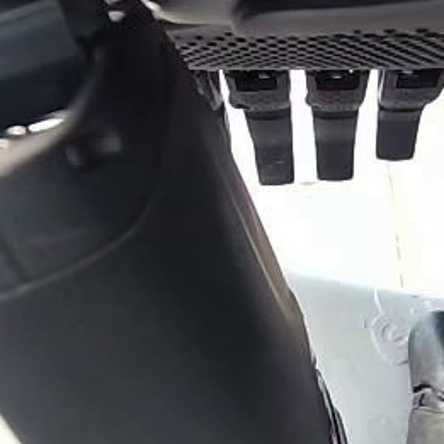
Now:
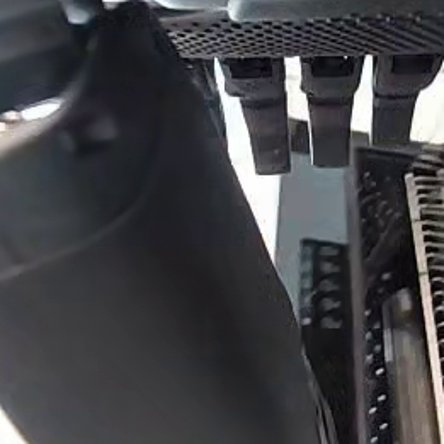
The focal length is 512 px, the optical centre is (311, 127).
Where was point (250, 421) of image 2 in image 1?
on the gripper
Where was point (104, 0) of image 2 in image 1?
moved
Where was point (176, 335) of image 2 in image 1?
on the gripper
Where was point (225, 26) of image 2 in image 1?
moved
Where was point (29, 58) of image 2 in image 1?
moved
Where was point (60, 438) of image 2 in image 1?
on the gripper
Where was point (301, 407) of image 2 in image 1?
on the gripper
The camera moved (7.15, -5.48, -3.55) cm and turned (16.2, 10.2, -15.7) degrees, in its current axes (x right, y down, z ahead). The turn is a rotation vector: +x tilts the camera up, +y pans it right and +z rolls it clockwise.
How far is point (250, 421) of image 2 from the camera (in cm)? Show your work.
Same point in image 1: it moves with the camera, so can't triangulate
Depth by eye ≈ 7.0 cm
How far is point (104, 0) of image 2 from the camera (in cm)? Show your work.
Same point in image 1: it moved, so can't triangulate
Depth by eye ≈ 5.6 cm
